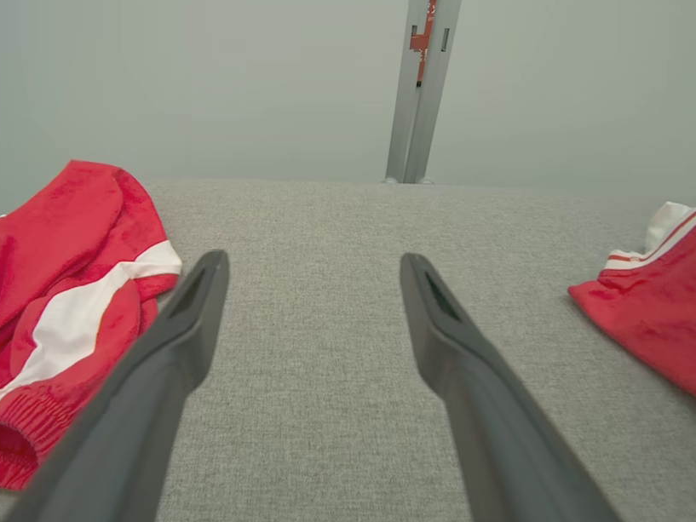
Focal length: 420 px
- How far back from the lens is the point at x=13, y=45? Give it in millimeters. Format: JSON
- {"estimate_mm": 571}
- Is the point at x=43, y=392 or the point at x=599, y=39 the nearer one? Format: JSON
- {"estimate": "point at x=43, y=392"}
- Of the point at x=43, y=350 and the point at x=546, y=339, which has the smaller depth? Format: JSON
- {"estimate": "point at x=43, y=350"}
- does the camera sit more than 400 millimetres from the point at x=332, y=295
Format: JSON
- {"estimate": false}
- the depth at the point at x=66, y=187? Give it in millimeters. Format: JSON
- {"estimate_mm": 300}
